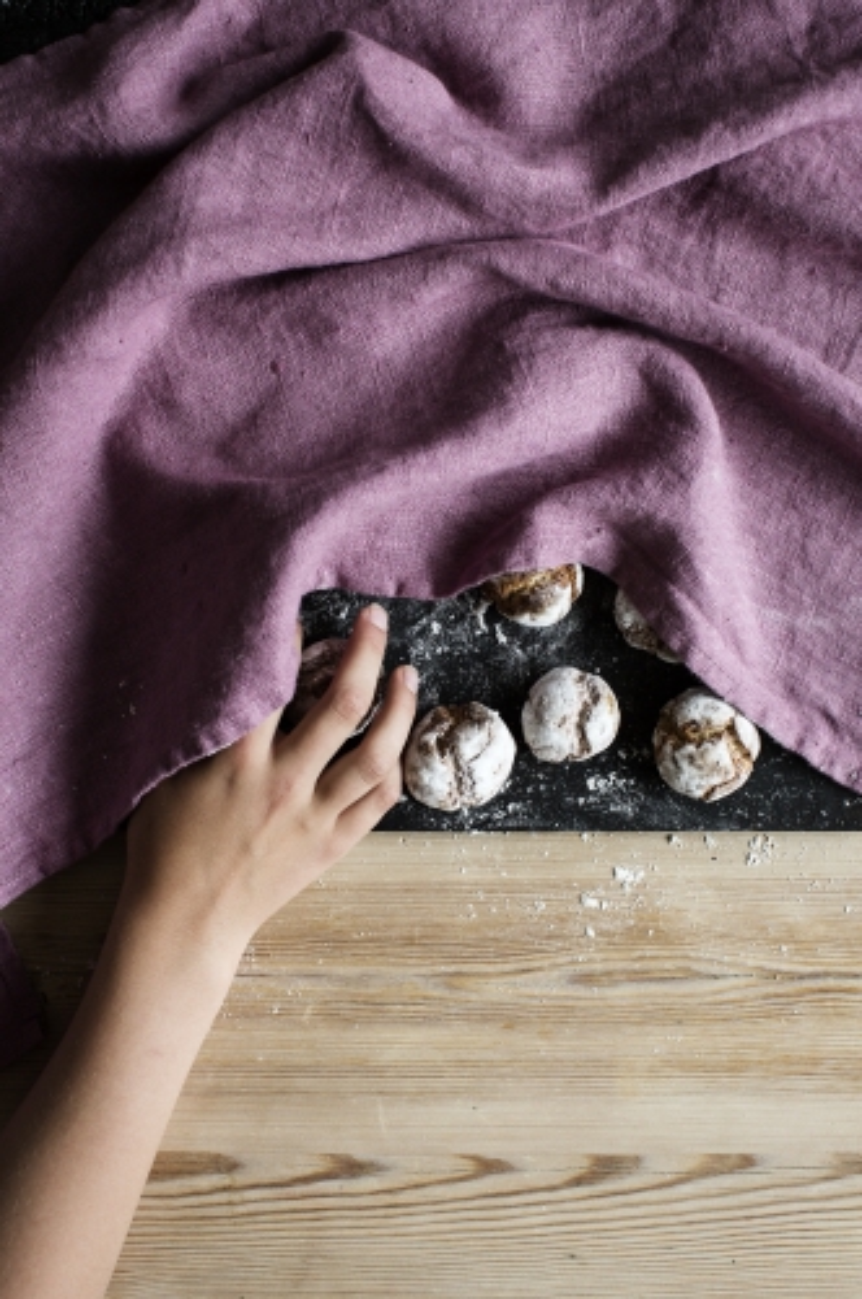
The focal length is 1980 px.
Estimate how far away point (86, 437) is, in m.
0.782
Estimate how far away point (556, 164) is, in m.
0.772
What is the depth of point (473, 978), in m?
0.795
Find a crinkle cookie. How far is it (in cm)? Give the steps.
Position in the image: (458, 757)
Edge pixels: (411, 793), (502, 720)
Apparent size = √((502 − 411)² + (793 − 720)²) = 117 px
True size ≈ 4.6 cm
Depth = focal length × true size ÷ apparent size = 1980 × 4.6 ÷ 117 = 77.8 cm
